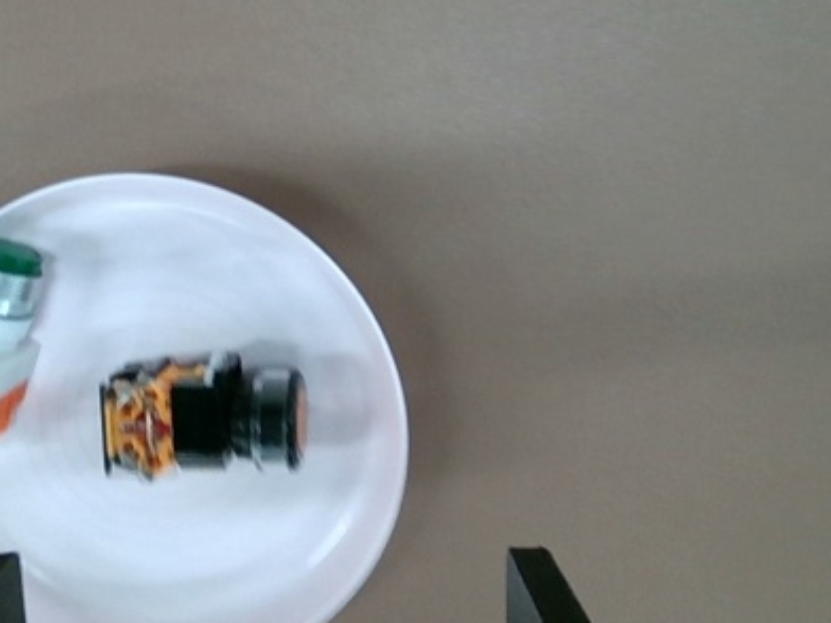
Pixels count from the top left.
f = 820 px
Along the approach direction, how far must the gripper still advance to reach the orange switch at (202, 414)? I'd say 10.7cm.
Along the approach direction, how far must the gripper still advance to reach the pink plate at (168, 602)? I'd say 13.8cm.
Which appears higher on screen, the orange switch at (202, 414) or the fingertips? In the image, the orange switch at (202, 414) appears higher than the fingertips.
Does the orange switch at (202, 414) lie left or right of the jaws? Left.
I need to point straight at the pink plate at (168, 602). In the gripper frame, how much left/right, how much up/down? Shift 4.5cm to the left and 8.5cm down.
